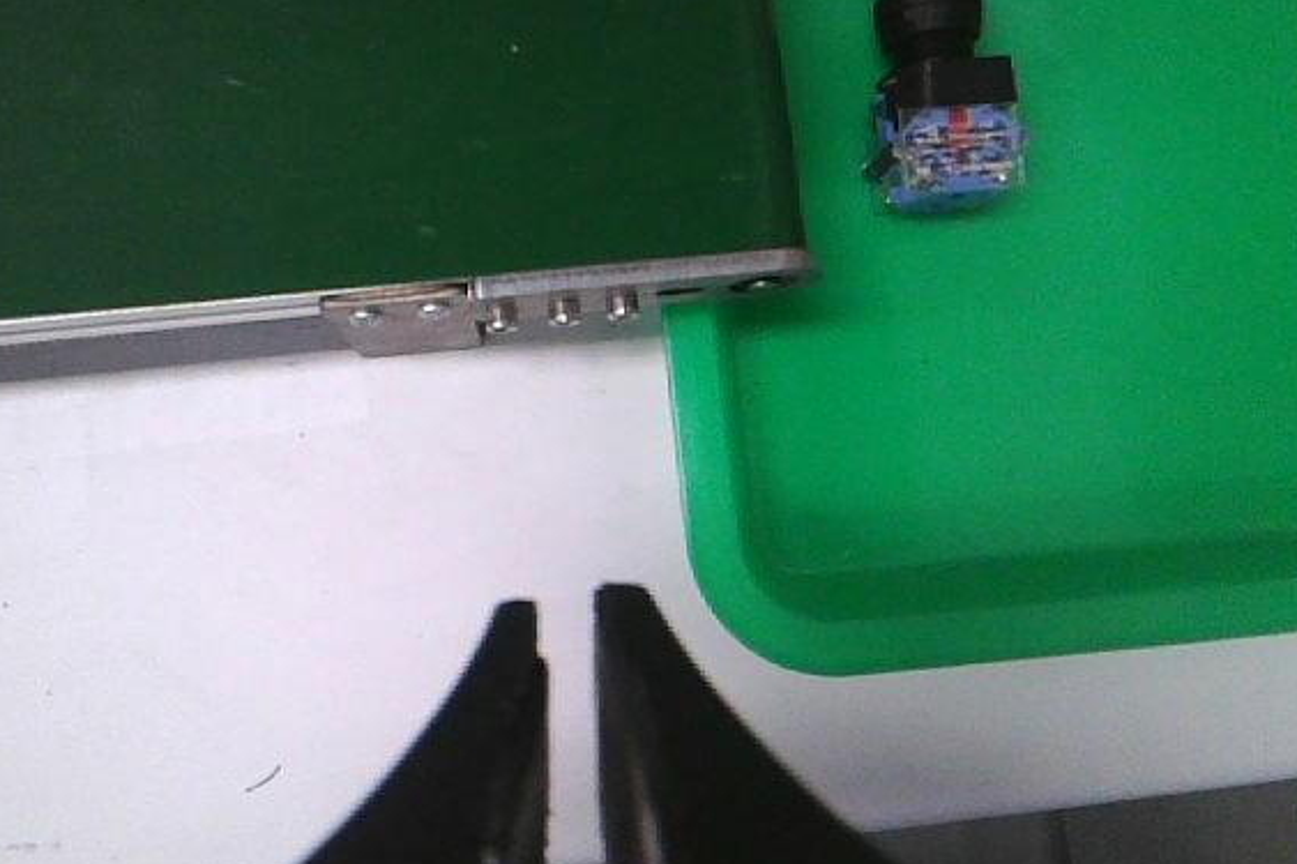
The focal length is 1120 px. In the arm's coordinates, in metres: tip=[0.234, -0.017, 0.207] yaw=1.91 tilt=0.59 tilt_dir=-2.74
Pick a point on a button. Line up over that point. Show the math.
Button: pixel (938, 65)
Where the gripper would land: (584, 680)
Gap right in the picture ≈ 0.091 m
Gap up in the picture ≈ 0.148 m
Picture right, in the arm's axes = (cos(yaw), sin(yaw)) = (cos(1.91), sin(1.91)) = (-0.333, 0.943)
Picture up, in the arm's axes = (-sin(yaw), cos(yaw)) = (-0.943, -0.333)
Move = gap right × picture right + gap up × picture up = 0.091 × (-0.333, 0.943) + 0.148 × (-0.943, -0.333) = (-0.170, 0.037) m
Target = tip + move = (0.234, -0.017) + (-0.170, 0.037) = (0.064, 0.020) m
Length of the move = √((-0.170)² + 0.037²) = 0.174 m
Lined up before moving (within 0.02 m)? 0.174 ≥ 0.02, so no
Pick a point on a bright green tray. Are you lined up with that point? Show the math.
Bright green tray: pixel (1123, 445)
Where the gripper would land: (584, 680)
Gap right in the picture ≈ 0.141 m
Gap up in the picture ≈ 0.050 m
Picture right, in the arm's axes = (cos(yaw), sin(yaw)) = (cos(1.91), sin(1.91)) = (-0.333, 0.943)
Picture up, in the arm's axes = (-sin(yaw), cos(yaw)) = (-0.943, -0.333)
Move = gap right × picture right + gap up × picture up = 0.141 × (-0.333, 0.943) + 0.050 × (-0.943, -0.333) = (-0.094, 0.116) m
Target = tip + move = (0.234, -0.017) + (-0.094, 0.116) = (0.140, 0.099) m
Length of the move = √((-0.094)² + 0.116²) = 0.149 m
Lined up (within 0.02 m)? 0.149 ≥ 0.02, so no
